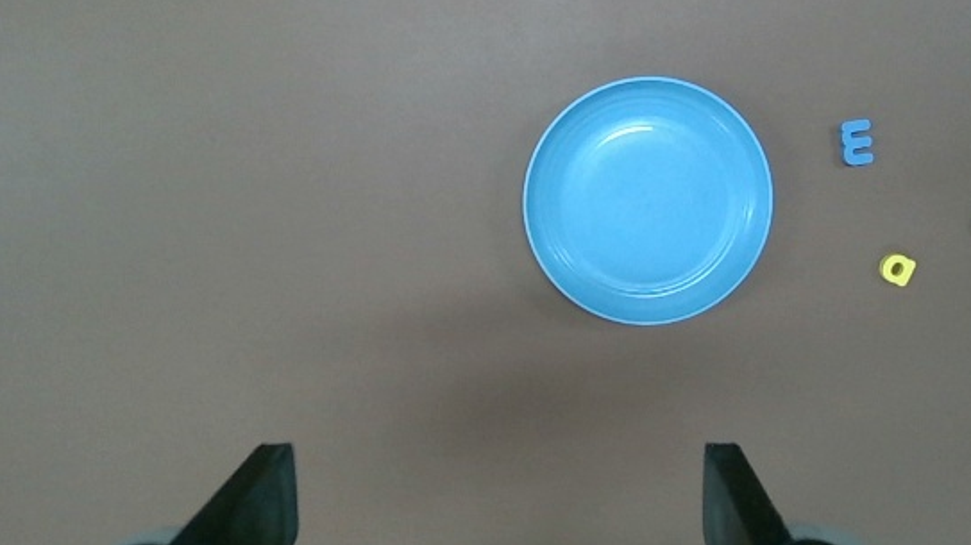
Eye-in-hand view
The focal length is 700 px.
What's the approach distance from the fingertips to the blue plate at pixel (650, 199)?
=> 15.9 inches.
Please report the left/right offset of the blue plate from the gripper.
=> 3.7 inches right.
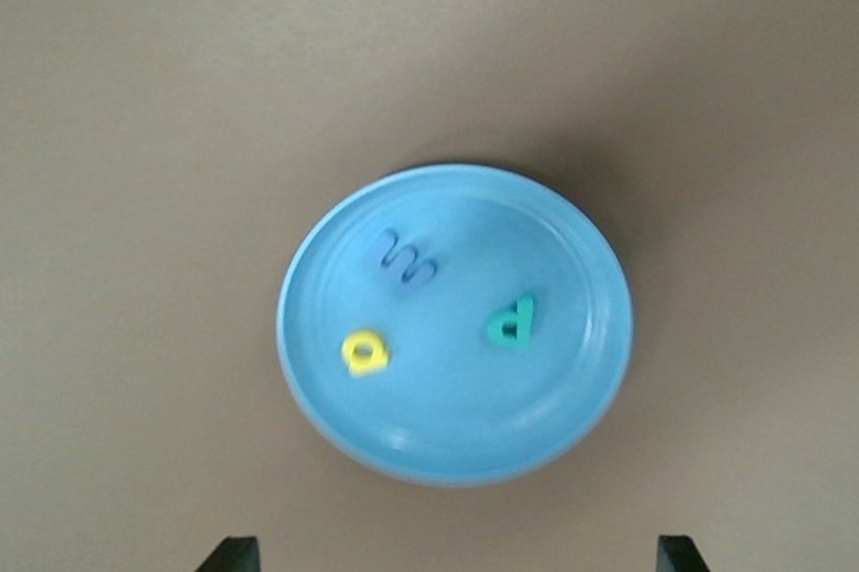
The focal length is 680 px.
What's the approach distance from the fingertips to the blue plate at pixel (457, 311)?
=> 9.1 inches.
Please report the left/right offset of the blue plate from the gripper.
=> 0.7 inches left.
